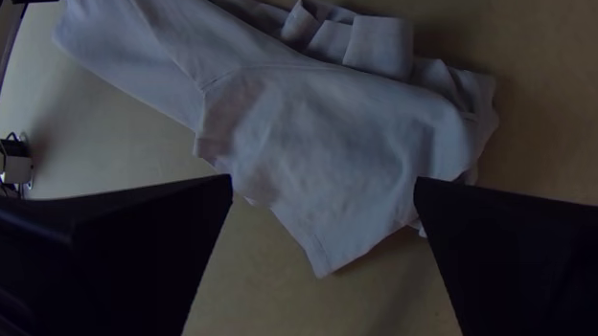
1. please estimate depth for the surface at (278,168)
Somewhere near 24.4 cm.
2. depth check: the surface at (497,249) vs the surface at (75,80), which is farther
The surface at (75,80), it's more distant.
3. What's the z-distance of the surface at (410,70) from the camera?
Close to 22.1 cm.
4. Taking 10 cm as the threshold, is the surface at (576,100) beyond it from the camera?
yes
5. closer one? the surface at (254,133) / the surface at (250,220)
The surface at (254,133) is closer to the camera.
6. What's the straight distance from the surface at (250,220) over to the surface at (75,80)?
Straight line: 34.3 cm.
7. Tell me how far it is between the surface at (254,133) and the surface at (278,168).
About 3.3 cm, straight-line.
